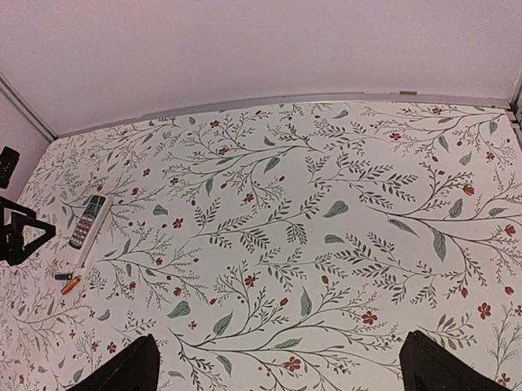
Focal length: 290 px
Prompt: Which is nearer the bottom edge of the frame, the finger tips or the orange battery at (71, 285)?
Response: The finger tips.

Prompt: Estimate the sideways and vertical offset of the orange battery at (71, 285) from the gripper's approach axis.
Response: Left: 330 mm, then down: 191 mm.

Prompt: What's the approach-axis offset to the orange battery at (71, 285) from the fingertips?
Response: 233 mm.

